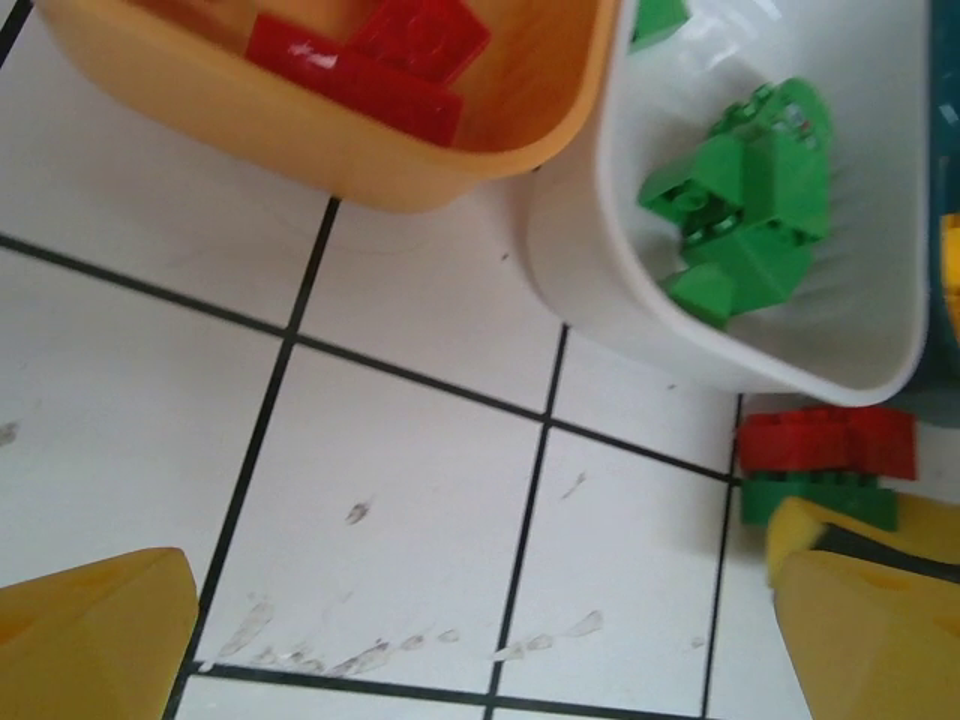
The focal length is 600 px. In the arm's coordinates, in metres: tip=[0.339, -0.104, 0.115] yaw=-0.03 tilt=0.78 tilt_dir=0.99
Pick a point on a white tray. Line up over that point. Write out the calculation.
White tray: pixel (845, 341)
Spot straight below the gripper: (328, 527)
Offset right in the image ≈ 0.202 m
Offset up in the image ≈ 0.071 m
Image right, in the arm's axes = (cos(yaw), sin(yaw)) = (cos(-0.03), sin(-0.03)) = (1.000, -0.030)
Image up, in the arm's axes = (-sin(yaw), cos(yaw)) = (0.030, 1.000)
Move = offset right × image right + offset up × image up = 0.202 × (1.000, -0.030) + 0.071 × (0.030, 1.000) = (0.204, 0.065) m
Target = tip + move = (0.339, -0.104) + (0.204, 0.065) = (0.543, -0.039) m
Distance to move = √(0.204² + 0.065²) = 0.214 m
Lined up already (within 0.02 m)? 0.214 ≥ 0.02, so no
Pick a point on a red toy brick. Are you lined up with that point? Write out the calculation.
Red toy brick: pixel (422, 108)
Spot straight below the gripper: (328, 527)
Offset right in the image ≈ 0.017 m
Offset up in the image ≈ 0.135 m
Image right, in the arm's axes = (cos(yaw), sin(yaw)) = (cos(-0.03), sin(-0.03)) = (1.000, -0.030)
Image up, in the arm's axes = (-sin(yaw), cos(yaw)) = (0.030, 1.000)
Move = offset right × image right + offset up × image up = 0.017 × (1.000, -0.030) + 0.135 × (0.030, 1.000) = (0.021, 0.134) m
Target = tip + move = (0.339, -0.104) + (0.021, 0.134) = (0.360, 0.030) m
Distance to move = √(0.021² + 0.134²) = 0.136 m
Lined up (within 0.02 m)? 0.136 ≥ 0.02, so no
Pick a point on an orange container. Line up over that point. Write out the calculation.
Orange container: pixel (528, 90)
Spot straight below the gripper: (328, 527)
Offset right in the image ≈ 0.053 m
Offset up in the image ≈ 0.147 m
Image right, in the arm's axes = (cos(yaw), sin(yaw)) = (cos(-0.03), sin(-0.03)) = (1.000, -0.030)
Image up, in the arm's axes = (-sin(yaw), cos(yaw)) = (0.030, 1.000)
Move = offset right × image right + offset up × image up = 0.053 × (1.000, -0.030) + 0.147 × (0.030, 1.000) = (0.057, 0.145) m
Target = tip + move = (0.339, -0.104) + (0.057, 0.145) = (0.396, 0.041) m
Distance to move = √(0.057² + 0.145²) = 0.156 m
Lined up already (within 0.02 m)? 0.156 ≥ 0.02, so no
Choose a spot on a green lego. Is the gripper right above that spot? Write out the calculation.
Green lego: pixel (851, 494)
Spot straight below the gripper: (328, 527)
Offset right in the image ≈ 0.211 m
Offset up in the image ≈ 0.008 m
Image right, in the arm's axes = (cos(yaw), sin(yaw)) = (cos(-0.03), sin(-0.03)) = (1.000, -0.030)
Image up, in the arm's axes = (-sin(yaw), cos(yaw)) = (0.030, 1.000)
Move = offset right × image right + offset up × image up = 0.211 × (1.000, -0.030) + 0.008 × (0.030, 1.000) = (0.211, 0.002) m
Target = tip + move = (0.339, -0.104) + (0.211, 0.002) = (0.550, -0.102) m
Distance to move = √(0.211² + 0.002²) = 0.211 m
Lined up (within 0.02 m)? 0.211 ≥ 0.02, so no
